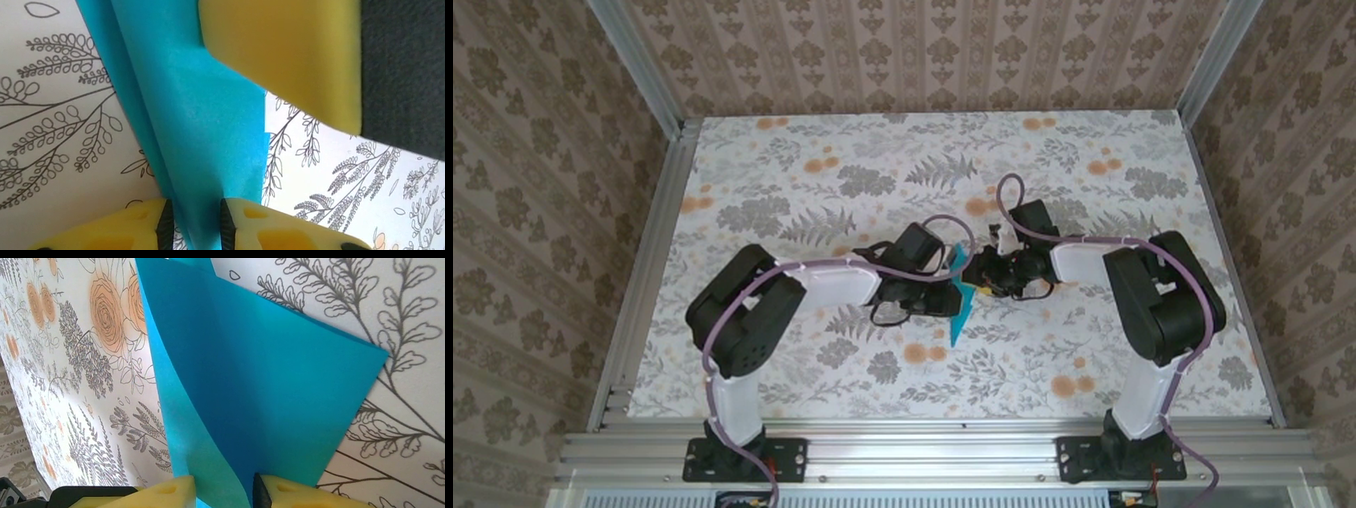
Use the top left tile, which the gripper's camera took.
Query: If the end effector wanted to touch the folded paper plane seen at column 172, row 64, how should it shift along each of its own axes?
Result: 0.7cm left, 4.3cm up and 1.1cm forward, relative to the hand.
